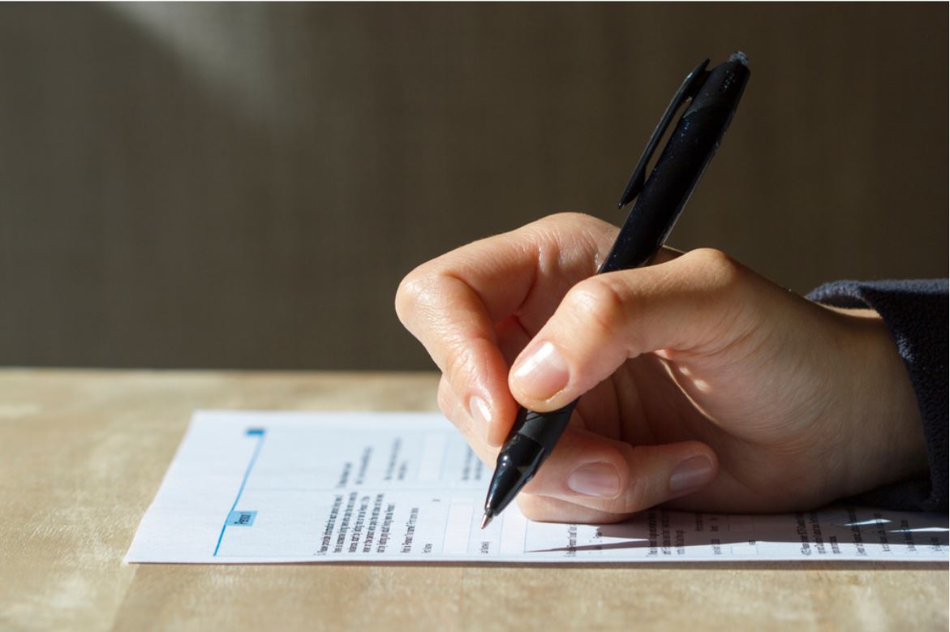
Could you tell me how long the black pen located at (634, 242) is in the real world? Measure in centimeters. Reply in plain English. 13.4cm.
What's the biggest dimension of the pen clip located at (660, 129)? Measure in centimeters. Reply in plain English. It's 4.3cm long.
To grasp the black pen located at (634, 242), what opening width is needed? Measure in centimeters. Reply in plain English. Close to 1.0cm.
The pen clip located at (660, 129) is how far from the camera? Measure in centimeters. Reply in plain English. Maybe 39.0cm.
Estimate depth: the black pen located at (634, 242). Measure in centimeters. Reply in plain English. I'd say 38.8cm.
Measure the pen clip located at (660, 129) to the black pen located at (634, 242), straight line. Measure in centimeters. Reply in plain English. 2.9cm or so.
